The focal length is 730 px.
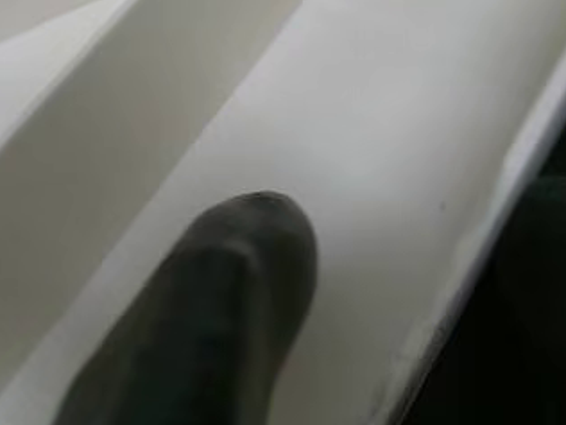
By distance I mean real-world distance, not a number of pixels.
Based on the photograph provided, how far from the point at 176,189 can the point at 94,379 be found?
0.255 ft

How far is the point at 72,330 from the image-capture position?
0.12 metres

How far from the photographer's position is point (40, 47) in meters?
0.16

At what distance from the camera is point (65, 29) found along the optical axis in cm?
16.1

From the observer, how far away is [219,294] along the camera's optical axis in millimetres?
69

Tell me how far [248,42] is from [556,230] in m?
0.08

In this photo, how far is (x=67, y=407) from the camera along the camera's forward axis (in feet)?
0.22

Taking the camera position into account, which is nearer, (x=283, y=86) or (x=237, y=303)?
(x=237, y=303)

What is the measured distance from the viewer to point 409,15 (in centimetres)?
14.7

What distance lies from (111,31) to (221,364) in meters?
0.07

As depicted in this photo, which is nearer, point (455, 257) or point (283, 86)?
point (455, 257)

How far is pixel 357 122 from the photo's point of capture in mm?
139

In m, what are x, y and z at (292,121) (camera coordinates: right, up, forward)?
(0.002, 0.018, 0.141)

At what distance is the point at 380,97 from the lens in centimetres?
14.1

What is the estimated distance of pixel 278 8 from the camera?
144 millimetres

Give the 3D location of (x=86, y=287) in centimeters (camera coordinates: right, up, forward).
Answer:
(-3.3, -1.3, 12.6)

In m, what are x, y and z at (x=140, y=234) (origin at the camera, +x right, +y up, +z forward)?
(-0.025, -0.004, 0.134)

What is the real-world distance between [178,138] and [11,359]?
4.8 centimetres

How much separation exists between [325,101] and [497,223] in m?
0.06
